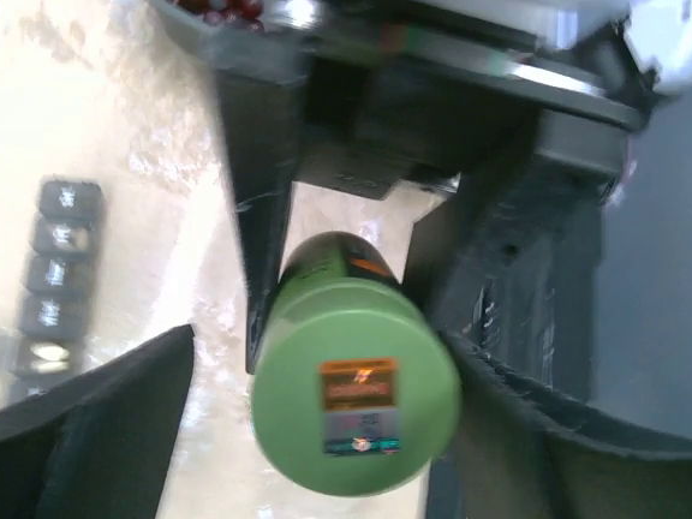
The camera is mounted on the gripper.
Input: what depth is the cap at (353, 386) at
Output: I'd estimate 11 cm.
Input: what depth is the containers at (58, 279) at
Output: I'd estimate 32 cm.
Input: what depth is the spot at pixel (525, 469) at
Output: I'd estimate 8 cm.
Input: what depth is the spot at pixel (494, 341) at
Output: I'd estimate 42 cm.
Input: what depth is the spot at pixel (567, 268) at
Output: I'd estimate 46 cm.
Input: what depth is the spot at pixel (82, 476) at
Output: I'd estimate 8 cm.
